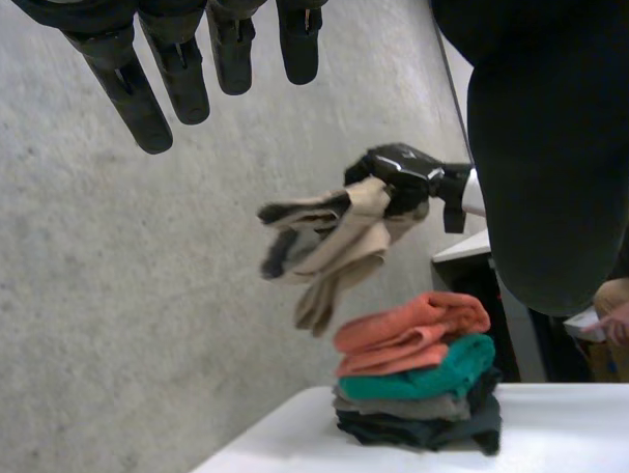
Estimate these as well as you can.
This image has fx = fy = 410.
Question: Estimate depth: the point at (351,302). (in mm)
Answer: 1209

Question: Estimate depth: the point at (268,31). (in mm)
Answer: 1176

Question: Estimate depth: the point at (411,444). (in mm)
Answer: 581

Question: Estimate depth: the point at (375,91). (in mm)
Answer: 1675

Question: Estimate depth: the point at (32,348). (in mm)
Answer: 559

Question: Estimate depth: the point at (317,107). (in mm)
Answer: 1290

